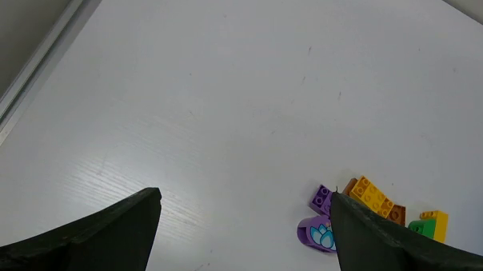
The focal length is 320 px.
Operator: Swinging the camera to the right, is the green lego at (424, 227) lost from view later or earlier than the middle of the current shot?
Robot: Later
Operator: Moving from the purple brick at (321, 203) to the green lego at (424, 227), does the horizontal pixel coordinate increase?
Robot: Yes
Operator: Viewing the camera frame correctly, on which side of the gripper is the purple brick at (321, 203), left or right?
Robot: Right
